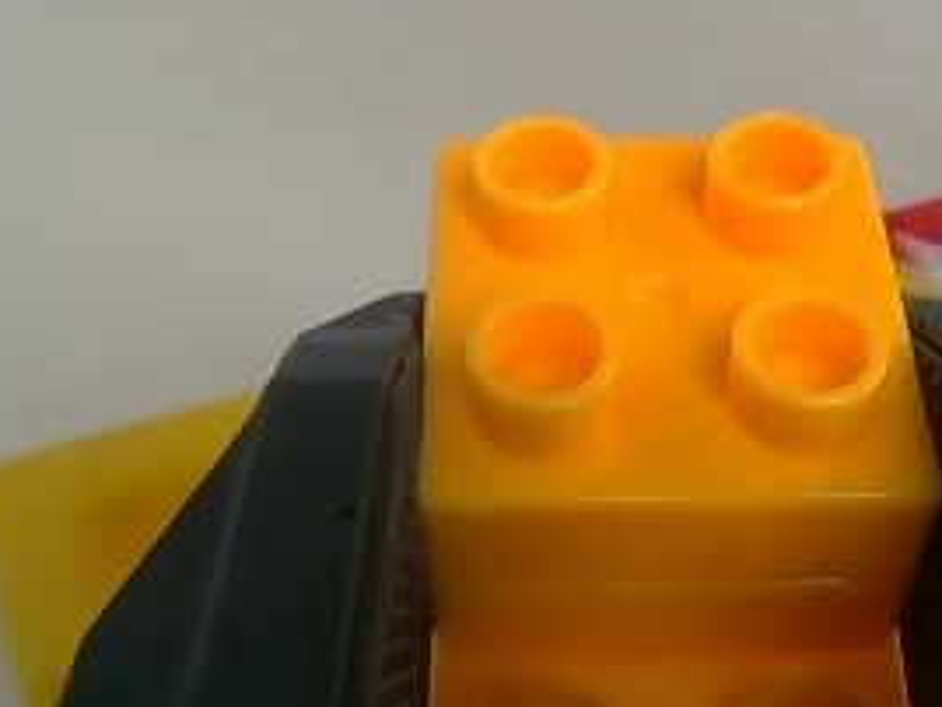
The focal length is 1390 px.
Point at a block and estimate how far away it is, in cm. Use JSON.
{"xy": [674, 411], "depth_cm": 8.3}
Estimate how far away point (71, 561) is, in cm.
12.5
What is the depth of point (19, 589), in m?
0.122
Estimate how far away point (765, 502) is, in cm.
7.9
